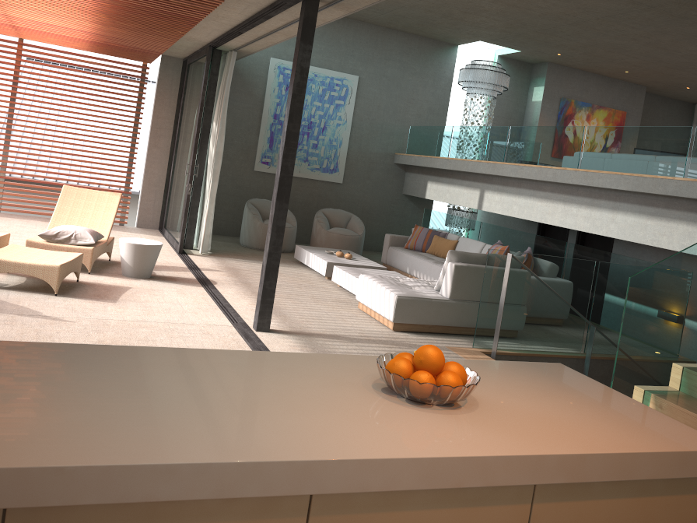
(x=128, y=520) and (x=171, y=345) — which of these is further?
(x=171, y=345)

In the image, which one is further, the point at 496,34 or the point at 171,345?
the point at 496,34

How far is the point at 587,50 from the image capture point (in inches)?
473

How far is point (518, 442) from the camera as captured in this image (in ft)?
6.07

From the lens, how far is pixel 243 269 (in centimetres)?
918

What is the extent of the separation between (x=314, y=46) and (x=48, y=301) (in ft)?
25.5

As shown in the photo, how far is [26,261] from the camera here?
6328 millimetres

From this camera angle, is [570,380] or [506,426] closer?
[506,426]

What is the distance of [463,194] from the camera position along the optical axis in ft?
37.4

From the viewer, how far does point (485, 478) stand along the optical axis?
174cm

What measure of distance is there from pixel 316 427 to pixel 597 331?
621 cm

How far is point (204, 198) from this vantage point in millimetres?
10181

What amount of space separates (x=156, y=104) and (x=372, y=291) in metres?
6.21

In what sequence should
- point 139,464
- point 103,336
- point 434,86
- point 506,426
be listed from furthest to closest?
point 434,86
point 103,336
point 506,426
point 139,464

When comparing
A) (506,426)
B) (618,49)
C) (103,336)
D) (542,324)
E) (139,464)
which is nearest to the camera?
(139,464)

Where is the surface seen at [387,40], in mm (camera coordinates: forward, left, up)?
(12808, -750, 4227)

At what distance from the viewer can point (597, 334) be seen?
7.33 metres

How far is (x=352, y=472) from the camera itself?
63.0 inches

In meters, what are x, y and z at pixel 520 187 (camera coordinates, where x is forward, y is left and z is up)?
(9.96, -2.52, 1.08)

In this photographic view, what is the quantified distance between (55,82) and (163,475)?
10983 millimetres

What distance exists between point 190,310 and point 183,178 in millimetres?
4027

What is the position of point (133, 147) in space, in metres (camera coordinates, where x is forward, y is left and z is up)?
(11.58, 3.64, 1.93)

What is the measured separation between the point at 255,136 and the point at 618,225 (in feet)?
21.8
